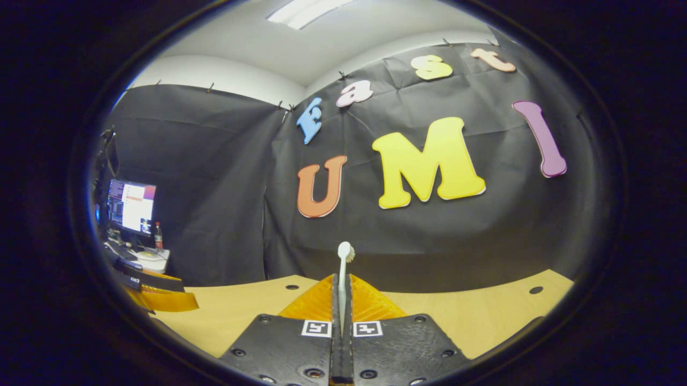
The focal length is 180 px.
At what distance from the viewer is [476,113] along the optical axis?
0.404 meters

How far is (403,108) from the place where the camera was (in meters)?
0.620

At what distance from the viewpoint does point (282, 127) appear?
1220mm

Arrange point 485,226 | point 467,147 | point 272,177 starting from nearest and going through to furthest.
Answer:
point 485,226
point 467,147
point 272,177

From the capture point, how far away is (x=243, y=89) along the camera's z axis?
1.247 m

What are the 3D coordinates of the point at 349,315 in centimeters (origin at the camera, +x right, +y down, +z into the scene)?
(0.3, 7.8, 7.8)

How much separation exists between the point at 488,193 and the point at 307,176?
31.63 inches

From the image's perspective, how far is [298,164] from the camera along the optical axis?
973mm

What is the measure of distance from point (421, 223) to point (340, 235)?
1.017 feet

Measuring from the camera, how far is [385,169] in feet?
1.994

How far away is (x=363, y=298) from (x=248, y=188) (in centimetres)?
108.8

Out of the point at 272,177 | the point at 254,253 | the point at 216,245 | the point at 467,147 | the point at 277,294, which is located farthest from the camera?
the point at 272,177

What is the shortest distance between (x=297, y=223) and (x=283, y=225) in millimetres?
126

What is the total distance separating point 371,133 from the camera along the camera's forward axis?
0.686 meters

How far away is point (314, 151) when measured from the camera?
914mm

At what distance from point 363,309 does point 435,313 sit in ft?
1.365

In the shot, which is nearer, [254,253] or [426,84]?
[426,84]

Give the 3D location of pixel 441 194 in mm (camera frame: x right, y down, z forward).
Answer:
(293, -11, 463)

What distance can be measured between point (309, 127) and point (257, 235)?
0.848 m

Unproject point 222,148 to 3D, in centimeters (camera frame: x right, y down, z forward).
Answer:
(-81.8, -37.4, 89.1)

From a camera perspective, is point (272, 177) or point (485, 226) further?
point (272, 177)

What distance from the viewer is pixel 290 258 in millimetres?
828

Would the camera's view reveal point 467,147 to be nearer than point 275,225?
Yes
